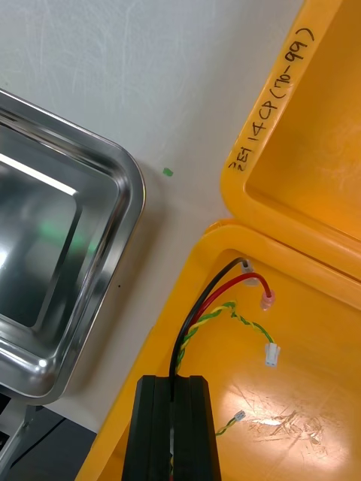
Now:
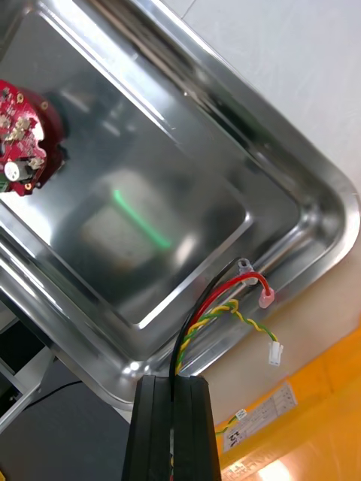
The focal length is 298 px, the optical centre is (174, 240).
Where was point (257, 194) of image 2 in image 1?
[76, 180]
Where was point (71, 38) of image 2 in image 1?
out of view
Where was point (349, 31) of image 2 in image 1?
[88, 28]
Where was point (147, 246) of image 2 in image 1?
[13, 255]
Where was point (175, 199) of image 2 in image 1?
[18, 207]
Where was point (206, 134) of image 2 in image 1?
[18, 145]
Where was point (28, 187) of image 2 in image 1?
out of view
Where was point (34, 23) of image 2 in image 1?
out of view
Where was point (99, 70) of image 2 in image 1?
out of view
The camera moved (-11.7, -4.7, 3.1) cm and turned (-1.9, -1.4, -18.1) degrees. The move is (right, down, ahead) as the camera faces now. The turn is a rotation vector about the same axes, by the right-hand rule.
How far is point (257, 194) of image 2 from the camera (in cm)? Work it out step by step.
Match in image 1: (76, 180)
Lens distortion: small
Corrected for the turn = (76, 180) rotated by (1.9, 1.4, 18.1) degrees = (108, 144)
Parallax in x = 108 − 257 = -149 px
Pixels from centre = 108 − 174 = -66 px
Depth = (focal length × move right − pixels from centre × move ahead) ÷ parallax = (298 × (-11.7) − (-66) × 3.1) ÷ (-149) = (-3486.6 − (-204.6)) ÷ (-149) = -3282 ÷ (-149) = 22.0 cm
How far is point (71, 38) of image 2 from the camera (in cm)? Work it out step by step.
Match in image 1: out of view, so can't triangulate
Estimated depth ≈ 22.5 cm
